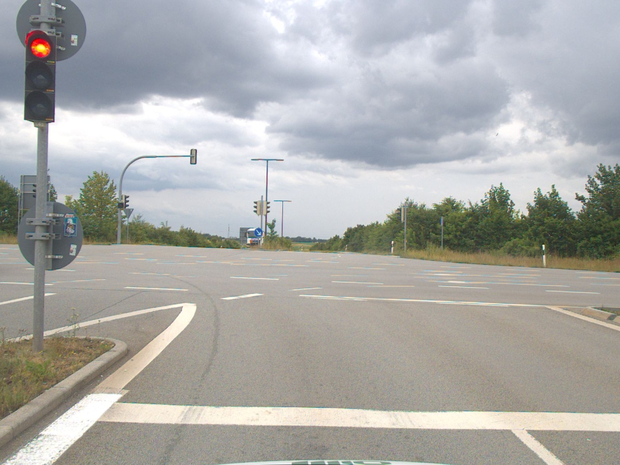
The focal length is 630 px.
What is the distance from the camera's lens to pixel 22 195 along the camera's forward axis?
125ft

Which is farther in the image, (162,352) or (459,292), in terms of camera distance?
(459,292)

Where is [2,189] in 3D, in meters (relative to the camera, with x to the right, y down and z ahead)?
(-22.32, -2.98, 45.37)

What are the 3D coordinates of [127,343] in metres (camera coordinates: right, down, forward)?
(-2.24, 1.30, 7.68)

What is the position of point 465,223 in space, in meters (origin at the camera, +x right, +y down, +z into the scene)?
(11.74, -0.67, 47.25)

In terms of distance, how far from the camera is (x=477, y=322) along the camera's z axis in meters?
10.8

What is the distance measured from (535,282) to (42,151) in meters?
16.6

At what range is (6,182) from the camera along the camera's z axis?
45.9m

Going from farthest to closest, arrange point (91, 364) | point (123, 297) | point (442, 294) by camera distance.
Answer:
point (442, 294), point (123, 297), point (91, 364)

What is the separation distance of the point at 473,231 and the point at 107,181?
28600 mm

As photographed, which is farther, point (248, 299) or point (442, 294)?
point (442, 294)

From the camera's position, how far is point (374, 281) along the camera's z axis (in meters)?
18.4

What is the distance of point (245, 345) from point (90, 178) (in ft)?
145

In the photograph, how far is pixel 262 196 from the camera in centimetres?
4379

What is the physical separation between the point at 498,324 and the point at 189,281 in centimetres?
857

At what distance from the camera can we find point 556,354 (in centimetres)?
799

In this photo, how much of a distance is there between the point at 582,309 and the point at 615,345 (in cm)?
458

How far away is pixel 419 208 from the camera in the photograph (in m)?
51.2

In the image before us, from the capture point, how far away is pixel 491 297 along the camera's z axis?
15.0 m

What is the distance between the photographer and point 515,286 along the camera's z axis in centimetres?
1833

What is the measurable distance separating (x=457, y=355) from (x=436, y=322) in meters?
2.89

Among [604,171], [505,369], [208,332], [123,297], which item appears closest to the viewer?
[505,369]

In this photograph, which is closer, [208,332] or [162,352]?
[162,352]
